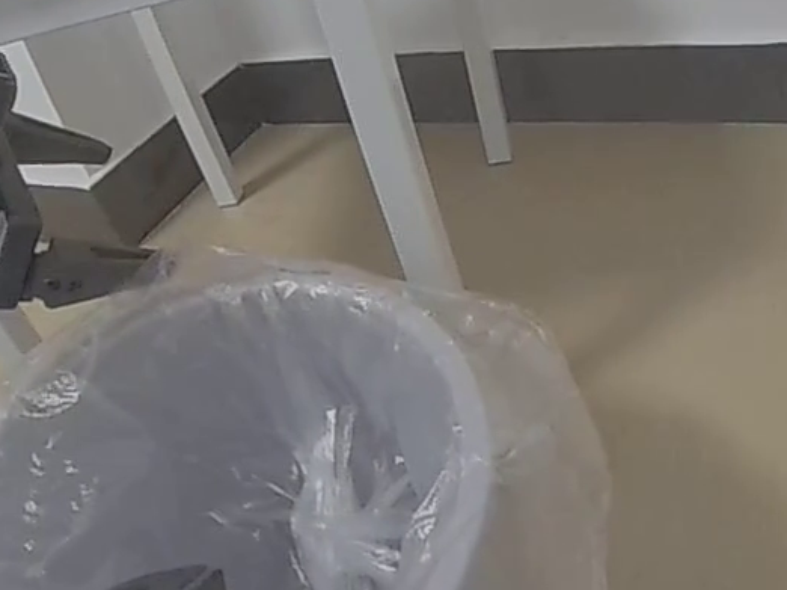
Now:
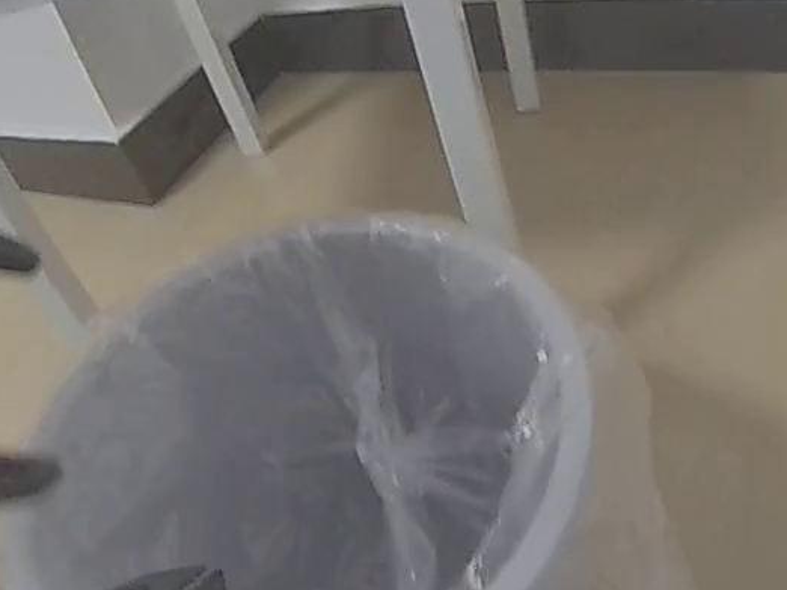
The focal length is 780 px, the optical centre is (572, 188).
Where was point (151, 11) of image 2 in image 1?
[122, 53]
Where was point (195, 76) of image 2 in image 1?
[169, 124]
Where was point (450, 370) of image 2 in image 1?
[365, 431]
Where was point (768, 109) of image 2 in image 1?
[740, 160]
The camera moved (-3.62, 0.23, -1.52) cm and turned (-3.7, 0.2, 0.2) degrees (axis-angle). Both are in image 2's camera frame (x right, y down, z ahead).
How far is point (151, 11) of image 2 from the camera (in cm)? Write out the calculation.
Same point in image 1: (122, 53)
Lens distortion: too large to triangulate
Depth ≈ 80.5 cm
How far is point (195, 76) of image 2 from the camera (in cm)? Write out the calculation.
Same point in image 1: (169, 124)
Lens distortion: too large to triangulate
Depth ≈ 87.3 cm
